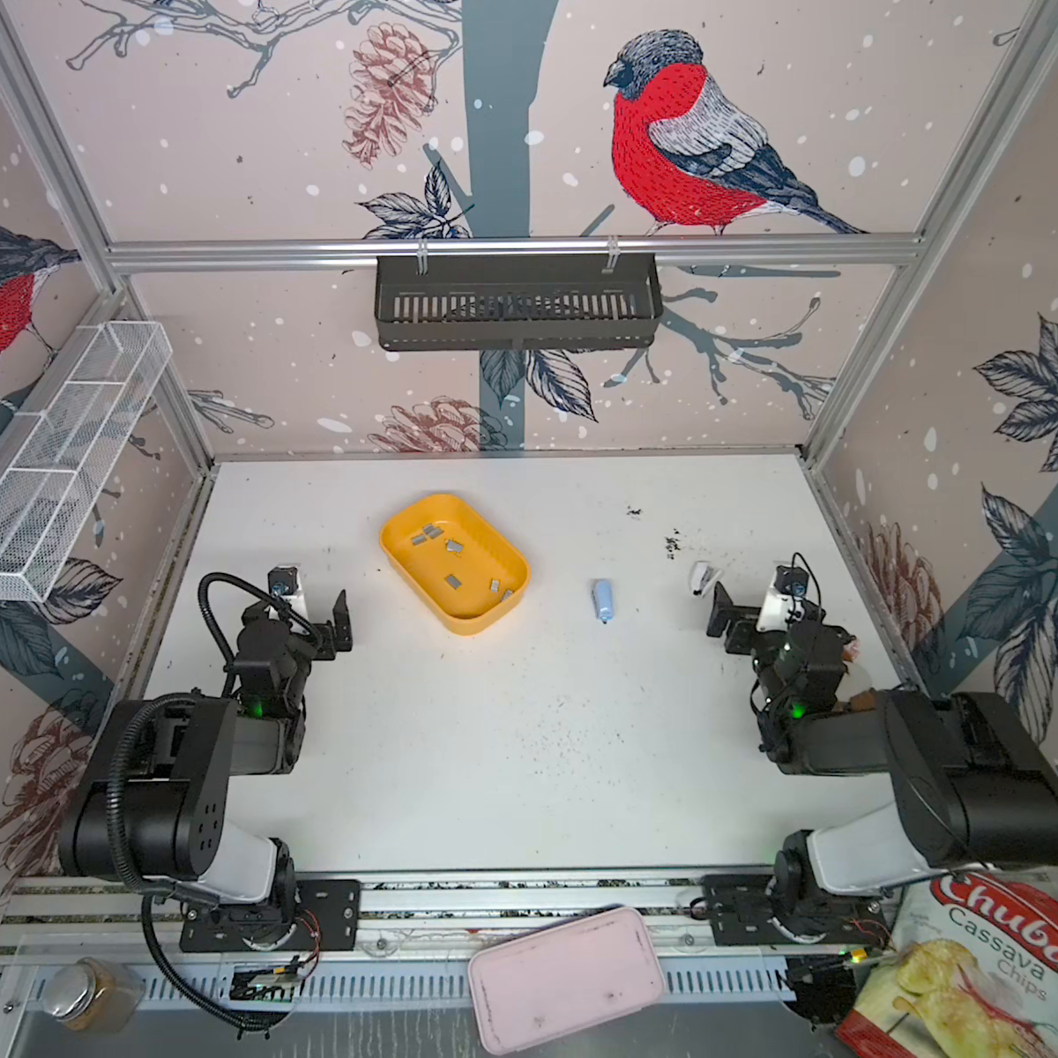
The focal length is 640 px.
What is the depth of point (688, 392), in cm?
118.9
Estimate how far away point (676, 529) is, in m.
1.114
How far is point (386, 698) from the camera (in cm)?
92.6
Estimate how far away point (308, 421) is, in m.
1.226
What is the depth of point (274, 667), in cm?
71.0
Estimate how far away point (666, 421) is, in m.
1.236
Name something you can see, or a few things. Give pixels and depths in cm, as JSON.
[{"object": "black hanging wire basket", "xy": [469, 304], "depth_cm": 107.5}]
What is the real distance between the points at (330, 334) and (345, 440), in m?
0.234
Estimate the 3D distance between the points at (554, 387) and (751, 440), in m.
0.418
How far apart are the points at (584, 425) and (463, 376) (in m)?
0.258
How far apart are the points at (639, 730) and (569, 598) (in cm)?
22.5
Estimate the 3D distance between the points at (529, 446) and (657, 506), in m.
0.277
